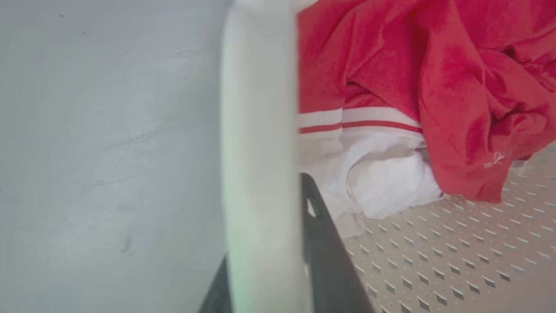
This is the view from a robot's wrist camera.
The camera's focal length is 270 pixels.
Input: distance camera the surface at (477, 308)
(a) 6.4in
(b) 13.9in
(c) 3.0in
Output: (a)
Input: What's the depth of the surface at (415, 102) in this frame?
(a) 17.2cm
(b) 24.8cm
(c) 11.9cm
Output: (a)
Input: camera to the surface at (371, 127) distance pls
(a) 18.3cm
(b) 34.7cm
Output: (a)
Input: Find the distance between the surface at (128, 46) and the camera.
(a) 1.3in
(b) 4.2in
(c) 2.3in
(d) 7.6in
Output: (d)
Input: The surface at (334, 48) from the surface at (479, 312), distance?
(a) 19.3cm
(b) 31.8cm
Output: (a)
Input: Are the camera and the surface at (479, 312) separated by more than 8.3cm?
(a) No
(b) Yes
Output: (b)
